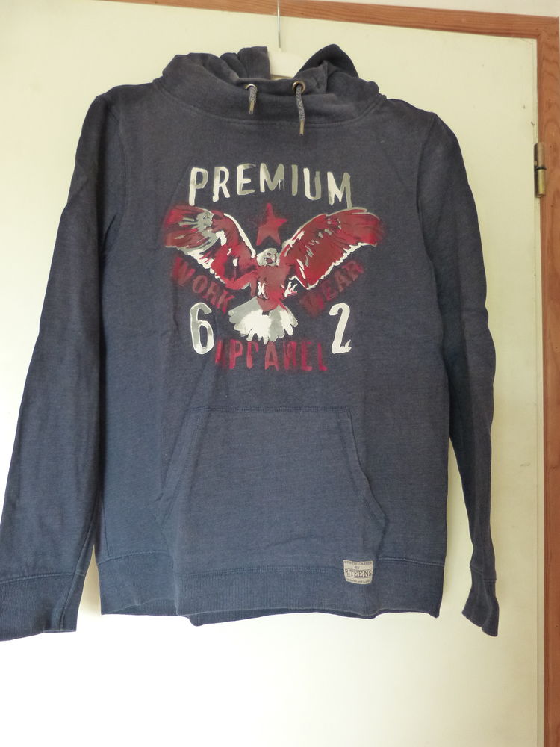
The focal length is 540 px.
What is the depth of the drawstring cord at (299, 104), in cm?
72.0
